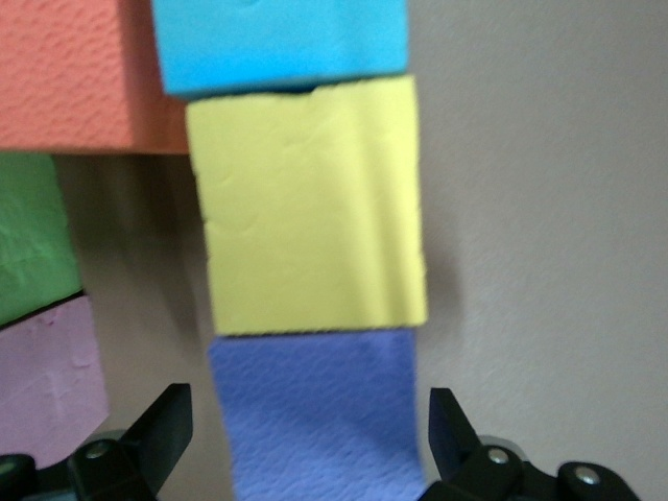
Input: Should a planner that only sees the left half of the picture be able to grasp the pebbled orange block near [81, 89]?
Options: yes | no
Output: yes
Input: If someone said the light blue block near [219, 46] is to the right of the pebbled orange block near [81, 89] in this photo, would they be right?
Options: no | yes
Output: yes
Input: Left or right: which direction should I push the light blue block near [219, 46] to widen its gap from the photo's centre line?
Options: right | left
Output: left
